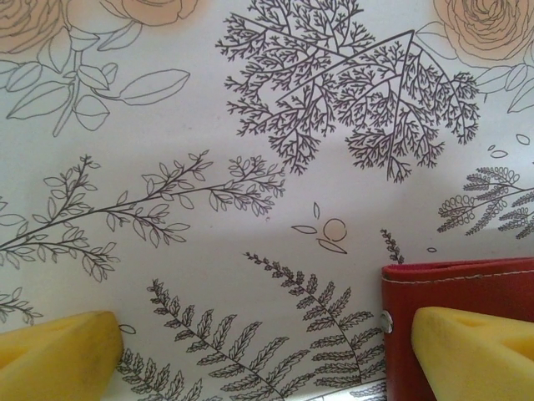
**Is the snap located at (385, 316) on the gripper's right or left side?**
Right, as far as I can tell.

